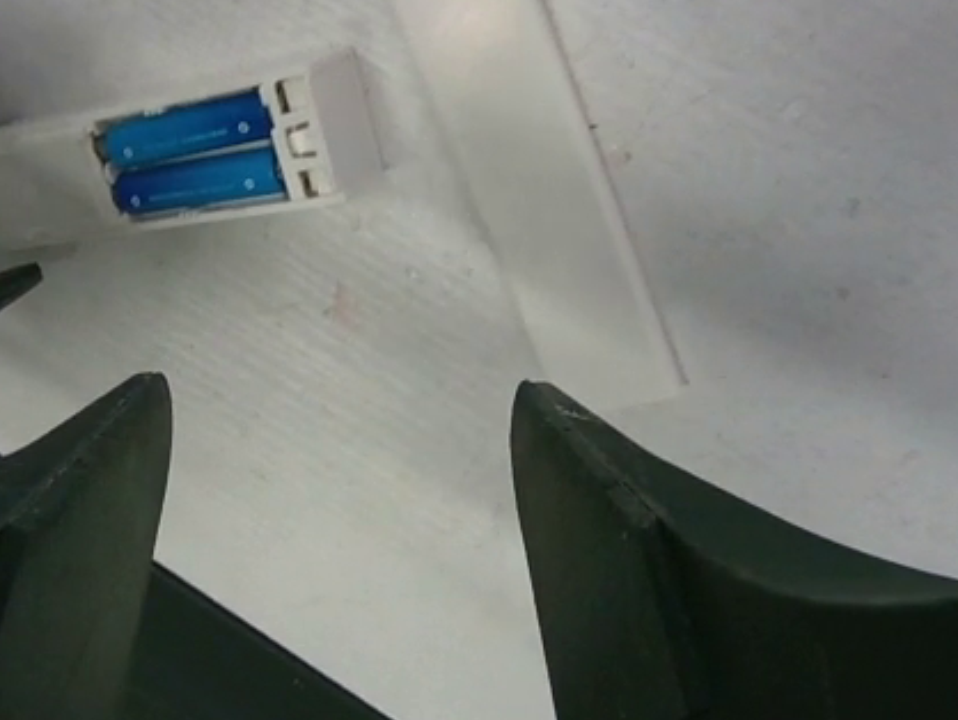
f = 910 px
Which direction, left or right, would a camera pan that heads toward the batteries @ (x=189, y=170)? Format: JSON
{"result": "left"}
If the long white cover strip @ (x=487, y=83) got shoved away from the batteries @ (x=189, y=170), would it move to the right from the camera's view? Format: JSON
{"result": "yes"}
